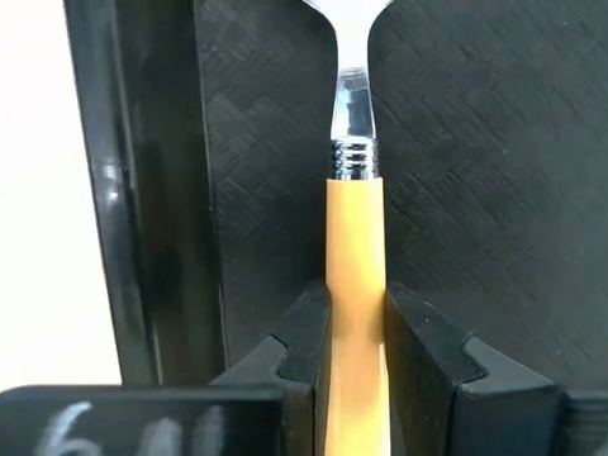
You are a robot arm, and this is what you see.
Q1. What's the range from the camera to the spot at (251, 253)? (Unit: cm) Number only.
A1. 11.7

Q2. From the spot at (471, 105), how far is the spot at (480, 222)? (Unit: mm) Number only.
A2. 32

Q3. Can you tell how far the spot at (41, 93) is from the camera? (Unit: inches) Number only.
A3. 4.4

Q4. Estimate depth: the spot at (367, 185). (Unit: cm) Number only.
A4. 9.6

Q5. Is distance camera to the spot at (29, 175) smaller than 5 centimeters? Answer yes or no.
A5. No

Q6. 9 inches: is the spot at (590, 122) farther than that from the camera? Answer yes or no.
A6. No

